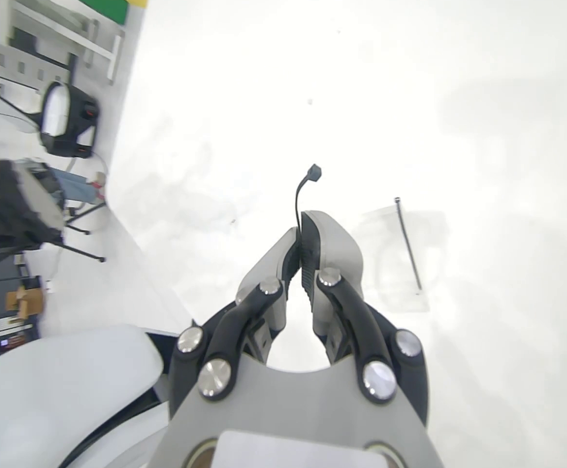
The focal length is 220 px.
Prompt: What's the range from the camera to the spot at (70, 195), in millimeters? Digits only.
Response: 2171

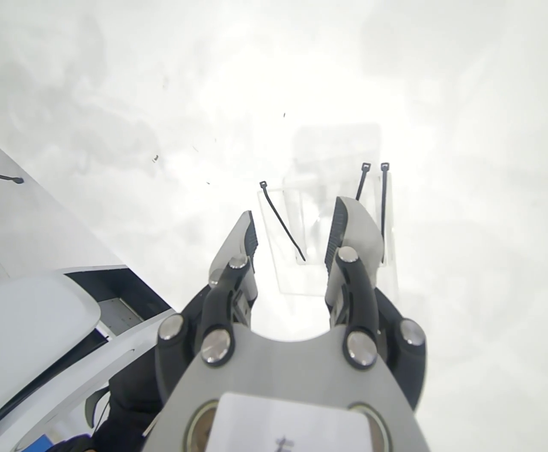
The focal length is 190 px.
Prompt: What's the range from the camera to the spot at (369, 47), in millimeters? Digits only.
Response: 133

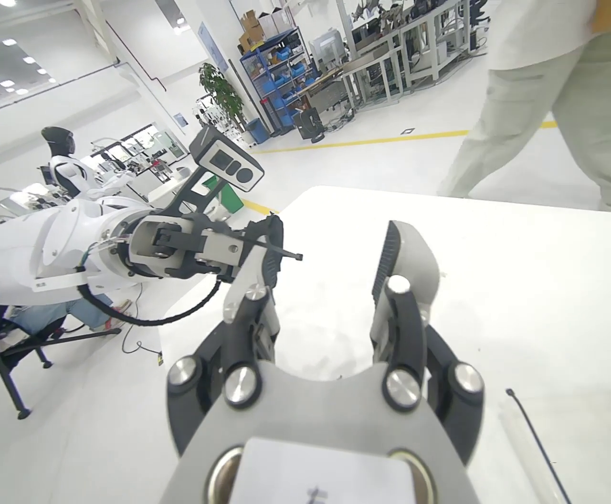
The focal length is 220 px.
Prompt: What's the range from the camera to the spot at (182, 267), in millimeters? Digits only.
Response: 165

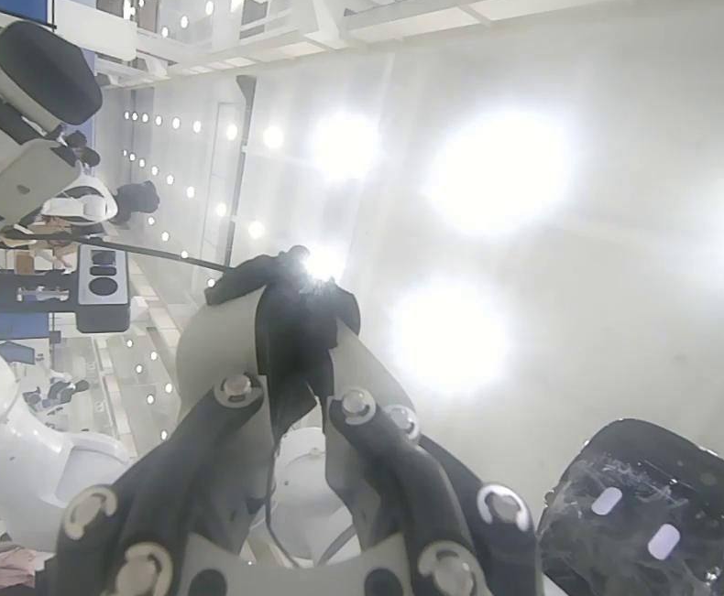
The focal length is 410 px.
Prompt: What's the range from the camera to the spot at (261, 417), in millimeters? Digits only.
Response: 91

